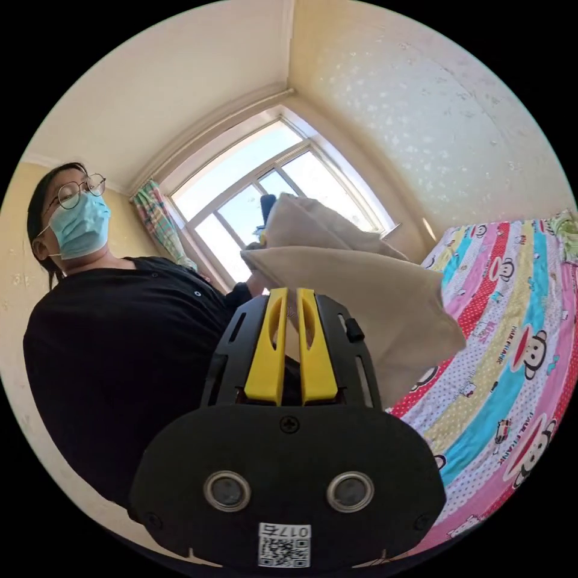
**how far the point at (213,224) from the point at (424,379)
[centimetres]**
Somewhere around 218.9 centimetres.

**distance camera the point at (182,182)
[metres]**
It's 1.658 metres away.

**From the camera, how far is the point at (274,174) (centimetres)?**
It's 163.6 centimetres away.

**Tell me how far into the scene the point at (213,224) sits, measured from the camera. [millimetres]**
I'd estimate 1725 millimetres.

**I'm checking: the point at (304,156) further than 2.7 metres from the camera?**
No

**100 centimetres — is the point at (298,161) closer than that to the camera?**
No

